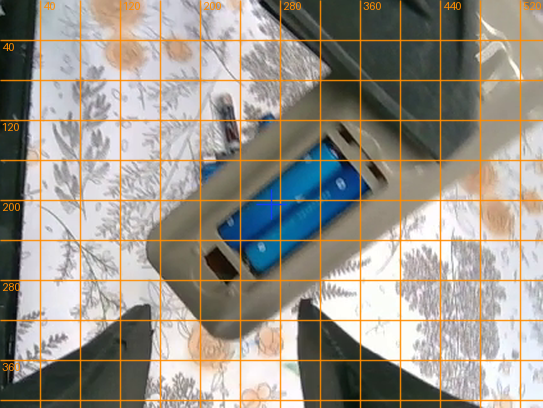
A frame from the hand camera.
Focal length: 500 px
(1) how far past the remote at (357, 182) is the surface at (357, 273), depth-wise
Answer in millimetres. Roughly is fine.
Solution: 204
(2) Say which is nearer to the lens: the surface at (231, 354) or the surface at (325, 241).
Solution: surface at (325, 241)
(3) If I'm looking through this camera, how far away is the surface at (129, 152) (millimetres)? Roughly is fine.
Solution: 336
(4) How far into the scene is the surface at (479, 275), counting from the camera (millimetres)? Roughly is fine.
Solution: 383
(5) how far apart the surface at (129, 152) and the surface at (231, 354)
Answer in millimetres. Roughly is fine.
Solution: 150
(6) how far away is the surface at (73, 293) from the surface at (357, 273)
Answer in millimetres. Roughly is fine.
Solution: 190
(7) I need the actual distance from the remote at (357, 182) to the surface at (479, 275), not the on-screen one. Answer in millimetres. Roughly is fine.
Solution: 274
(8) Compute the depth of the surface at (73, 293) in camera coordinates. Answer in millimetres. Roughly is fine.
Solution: 293
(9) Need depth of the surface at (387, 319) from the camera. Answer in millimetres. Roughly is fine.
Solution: 349
